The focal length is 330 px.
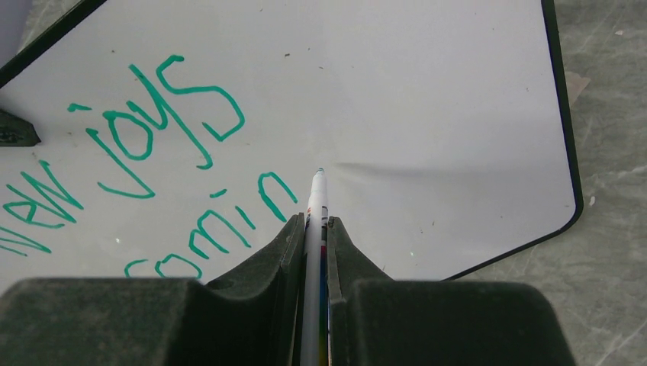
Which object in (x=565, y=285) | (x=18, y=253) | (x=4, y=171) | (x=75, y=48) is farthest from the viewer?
(x=565, y=285)

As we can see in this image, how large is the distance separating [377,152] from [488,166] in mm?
80

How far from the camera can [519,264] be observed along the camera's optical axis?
0.292m

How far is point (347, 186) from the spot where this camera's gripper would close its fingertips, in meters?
0.075

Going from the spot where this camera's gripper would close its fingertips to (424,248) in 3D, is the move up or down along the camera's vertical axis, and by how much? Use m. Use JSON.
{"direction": "down", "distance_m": 0.034}

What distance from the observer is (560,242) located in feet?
0.935

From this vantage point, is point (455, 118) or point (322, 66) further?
point (455, 118)

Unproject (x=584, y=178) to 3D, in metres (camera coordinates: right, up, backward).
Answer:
(0.222, 0.003, -0.286)

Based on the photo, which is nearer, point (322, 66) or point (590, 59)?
point (322, 66)

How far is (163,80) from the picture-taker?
0.560 feet

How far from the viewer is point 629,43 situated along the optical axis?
0.287 meters

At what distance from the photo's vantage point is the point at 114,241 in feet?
0.750

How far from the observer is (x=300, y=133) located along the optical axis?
19.5cm

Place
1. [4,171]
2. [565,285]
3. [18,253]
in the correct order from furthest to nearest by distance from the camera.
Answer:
[565,285]
[18,253]
[4,171]

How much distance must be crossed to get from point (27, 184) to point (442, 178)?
0.851 feet

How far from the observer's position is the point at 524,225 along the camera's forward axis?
0.259 metres

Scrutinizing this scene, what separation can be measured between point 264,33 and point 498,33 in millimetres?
121

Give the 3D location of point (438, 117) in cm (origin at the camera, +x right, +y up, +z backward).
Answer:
(6.5, 3.9, -19.7)

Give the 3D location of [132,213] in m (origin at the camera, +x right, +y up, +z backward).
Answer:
(-0.130, -0.021, -0.217)

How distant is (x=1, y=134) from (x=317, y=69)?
16.7 centimetres

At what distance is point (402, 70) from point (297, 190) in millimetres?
98

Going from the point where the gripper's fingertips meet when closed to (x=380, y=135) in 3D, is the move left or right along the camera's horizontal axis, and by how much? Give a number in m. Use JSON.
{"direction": "right", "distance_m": 0.036}

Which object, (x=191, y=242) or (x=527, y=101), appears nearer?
(x=527, y=101)

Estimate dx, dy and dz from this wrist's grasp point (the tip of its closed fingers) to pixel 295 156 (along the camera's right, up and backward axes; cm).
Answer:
(-1.5, 3.4, -5.4)

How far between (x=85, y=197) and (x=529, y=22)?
277mm

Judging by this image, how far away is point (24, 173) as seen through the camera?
19.3 cm

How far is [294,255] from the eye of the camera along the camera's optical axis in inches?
4.05
